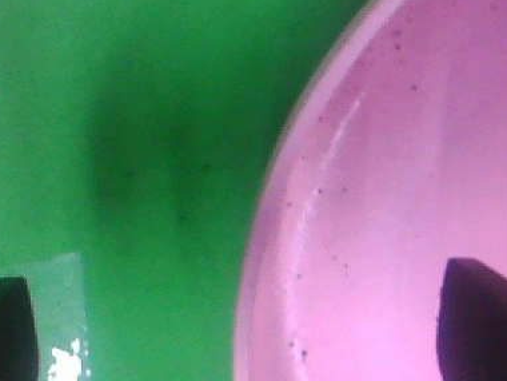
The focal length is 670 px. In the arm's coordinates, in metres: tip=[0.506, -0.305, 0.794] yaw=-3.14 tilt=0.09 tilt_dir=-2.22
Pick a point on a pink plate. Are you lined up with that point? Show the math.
Pink plate: pixel (423, 249)
Where the gripper would land: (213, 242)
Offset right in the picture: about 0.046 m
Offset up in the picture: about 0.000 m
Picture right, in the arm's axes = (cos(yaw), sin(yaw)) = (cos(-3.14), sin(-3.14)) = (-1.000, -0.002)
Picture up, in the arm's axes = (-sin(yaw), cos(yaw)) = (0.002, -1.000)
Move = offset right * picture right + offset up * picture up = 0.046 * (-1.000, -0.002) + 0.000 * (0.002, -1.000) = (-0.046, 0.000) m
Target = tip + move = (0.506, -0.305) + (-0.046, 0.000) = (0.460, -0.305) m
Length of the move = sqrt((-0.046)^2 + 0.000^2) = 0.046 m
Lined up (within 0.02 m)? 0.046 >= 0.02, so no
